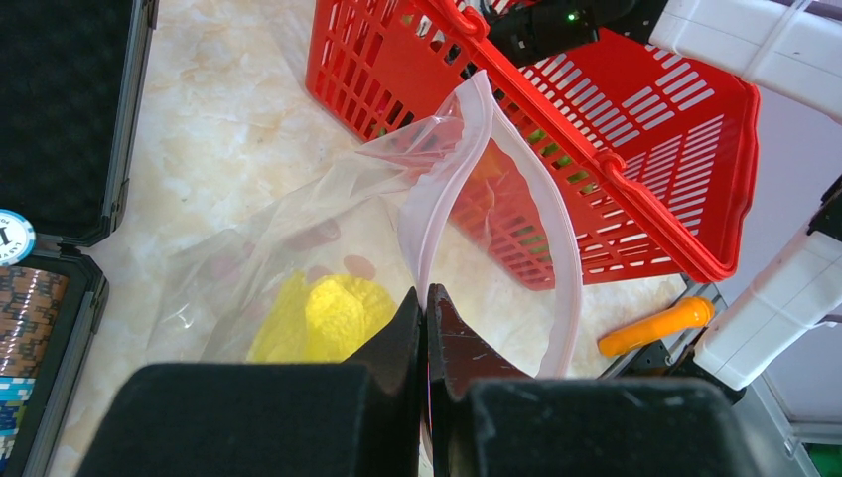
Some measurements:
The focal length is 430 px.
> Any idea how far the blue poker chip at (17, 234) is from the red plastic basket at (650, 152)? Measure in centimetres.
67.6
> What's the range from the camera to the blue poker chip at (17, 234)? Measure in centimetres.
28.9
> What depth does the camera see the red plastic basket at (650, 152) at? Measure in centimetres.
59.5
